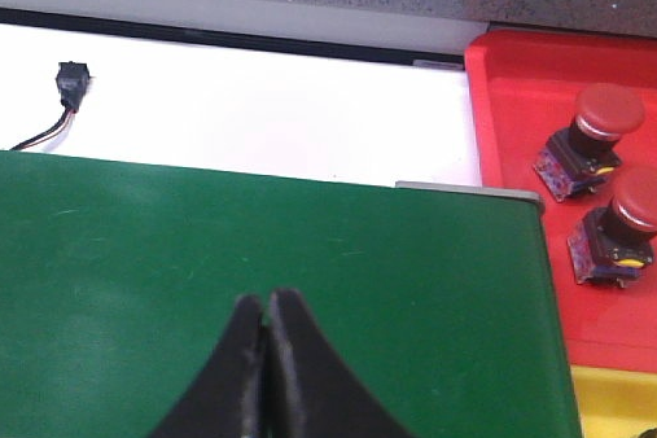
How do I reposition the tool tip sideways and up or down so it's aimed at the yellow plastic tray near <621, 403>?
(A) left: 18.0 cm and down: 15.8 cm (B) right: 18.0 cm and up: 15.8 cm (C) right: 18.0 cm and down: 15.8 cm (D) left: 18.0 cm and up: 15.8 cm
C
quick check: the red plastic tray near <529, 77> left or right of the tool tip
(A) left (B) right
B
Give me the depth of the red plastic tray near <529, 77>.
(A) 48.1 cm (B) 25.8 cm
A
